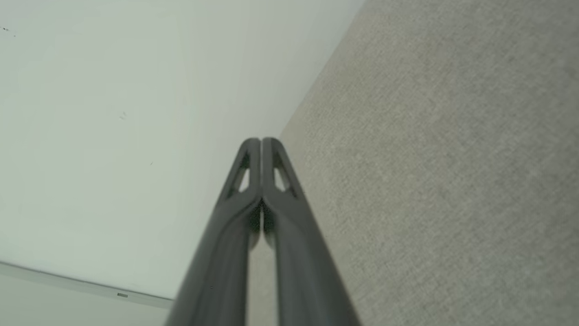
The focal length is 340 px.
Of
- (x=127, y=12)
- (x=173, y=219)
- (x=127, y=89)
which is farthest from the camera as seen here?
(x=173, y=219)

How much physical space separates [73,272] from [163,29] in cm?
79.9

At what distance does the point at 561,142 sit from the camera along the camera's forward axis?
0.154 m

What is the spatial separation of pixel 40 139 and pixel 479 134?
803 mm

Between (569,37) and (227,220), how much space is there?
0.186 meters

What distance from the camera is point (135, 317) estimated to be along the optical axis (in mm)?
1070

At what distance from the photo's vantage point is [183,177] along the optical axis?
0.769 m

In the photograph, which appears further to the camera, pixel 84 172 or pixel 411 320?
pixel 84 172

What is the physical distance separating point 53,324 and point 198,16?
0.973 m

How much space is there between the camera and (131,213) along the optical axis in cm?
82.6

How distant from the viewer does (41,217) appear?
0.807 meters

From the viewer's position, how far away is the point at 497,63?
0.631ft

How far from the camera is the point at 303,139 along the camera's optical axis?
1.308 ft

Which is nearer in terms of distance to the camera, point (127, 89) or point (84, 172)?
point (127, 89)

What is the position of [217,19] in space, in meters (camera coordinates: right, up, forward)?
(-0.127, 0.253, 0.562)

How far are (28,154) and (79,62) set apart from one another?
0.275 m

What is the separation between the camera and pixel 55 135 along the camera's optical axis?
2.192 ft

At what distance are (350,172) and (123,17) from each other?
1.653ft

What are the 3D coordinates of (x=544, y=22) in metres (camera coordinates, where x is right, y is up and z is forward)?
(0.132, 0.073, 0.175)

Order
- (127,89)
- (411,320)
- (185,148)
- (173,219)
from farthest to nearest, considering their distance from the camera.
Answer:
(173,219)
(185,148)
(127,89)
(411,320)

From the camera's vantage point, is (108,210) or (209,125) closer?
(209,125)

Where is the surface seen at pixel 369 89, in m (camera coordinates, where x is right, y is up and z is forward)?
(0.070, 0.065, 0.301)

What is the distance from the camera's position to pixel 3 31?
53.1cm
